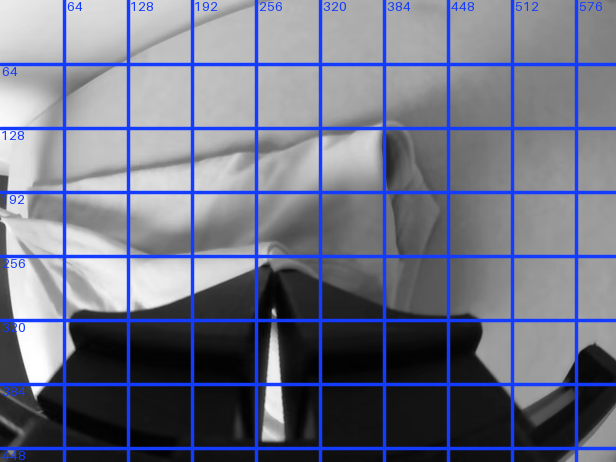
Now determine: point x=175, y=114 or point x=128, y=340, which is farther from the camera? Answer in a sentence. Point x=175, y=114 lies farther out.
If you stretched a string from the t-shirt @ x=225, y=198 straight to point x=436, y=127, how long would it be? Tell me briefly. Roughly 0.152 m in a straight line.
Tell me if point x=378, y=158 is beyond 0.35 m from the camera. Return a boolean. False
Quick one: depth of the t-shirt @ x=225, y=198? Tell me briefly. About 0.203 m from the camera.
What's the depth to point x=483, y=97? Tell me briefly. Estimated at 0.153 m.
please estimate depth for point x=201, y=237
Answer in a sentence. Point x=201, y=237 sits about 0.212 m away.
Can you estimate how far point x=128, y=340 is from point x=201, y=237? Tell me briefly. roughly 0.184 m
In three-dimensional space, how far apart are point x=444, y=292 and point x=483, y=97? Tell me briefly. About 0.127 m, straight-line.
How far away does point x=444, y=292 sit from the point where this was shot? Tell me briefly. 0.169 m.
